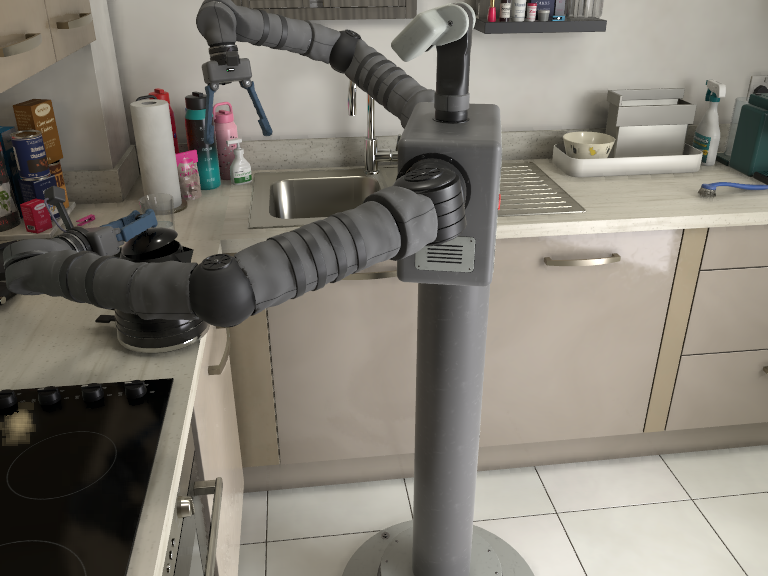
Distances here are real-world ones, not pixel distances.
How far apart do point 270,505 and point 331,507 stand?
0.635 ft

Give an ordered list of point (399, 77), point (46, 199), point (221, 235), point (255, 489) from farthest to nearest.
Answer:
point (255, 489)
point (221, 235)
point (399, 77)
point (46, 199)

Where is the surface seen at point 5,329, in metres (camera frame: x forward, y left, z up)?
(1.409, 0.755, -0.083)

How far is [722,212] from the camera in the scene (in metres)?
1.99

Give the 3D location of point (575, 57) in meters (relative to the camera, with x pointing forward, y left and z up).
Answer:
(2.351, -0.637, 0.767)

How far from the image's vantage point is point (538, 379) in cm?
216.8

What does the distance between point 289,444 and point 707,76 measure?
1.87m

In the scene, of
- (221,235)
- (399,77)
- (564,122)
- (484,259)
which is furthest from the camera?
(564,122)

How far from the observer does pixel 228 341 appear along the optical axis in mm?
1587

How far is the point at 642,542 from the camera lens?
2.09 metres

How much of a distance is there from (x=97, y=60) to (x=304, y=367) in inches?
40.55

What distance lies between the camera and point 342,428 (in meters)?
2.15

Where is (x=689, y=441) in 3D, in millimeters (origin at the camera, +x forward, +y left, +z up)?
(2436, -1053, -529)

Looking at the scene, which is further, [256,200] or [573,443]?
[573,443]

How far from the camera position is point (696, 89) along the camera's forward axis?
96.62 inches

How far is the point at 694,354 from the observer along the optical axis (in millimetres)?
2210

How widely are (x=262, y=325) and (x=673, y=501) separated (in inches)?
55.53

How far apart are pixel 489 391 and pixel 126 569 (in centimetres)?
144.6

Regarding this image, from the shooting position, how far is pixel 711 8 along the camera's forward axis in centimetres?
233.7

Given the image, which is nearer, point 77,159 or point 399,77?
point 399,77

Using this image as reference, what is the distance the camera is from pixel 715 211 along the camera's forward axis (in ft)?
6.57

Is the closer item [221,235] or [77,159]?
[221,235]

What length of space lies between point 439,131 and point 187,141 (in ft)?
4.05
